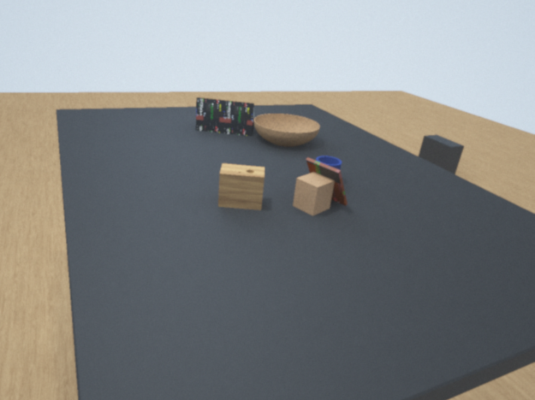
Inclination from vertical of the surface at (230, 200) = 0°
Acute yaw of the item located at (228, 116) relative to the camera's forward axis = 90°
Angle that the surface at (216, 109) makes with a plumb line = 0°
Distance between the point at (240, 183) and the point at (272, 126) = 418 mm
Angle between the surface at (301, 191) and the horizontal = 90°
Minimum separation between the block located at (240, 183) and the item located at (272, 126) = 245 mm
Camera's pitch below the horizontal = 26°
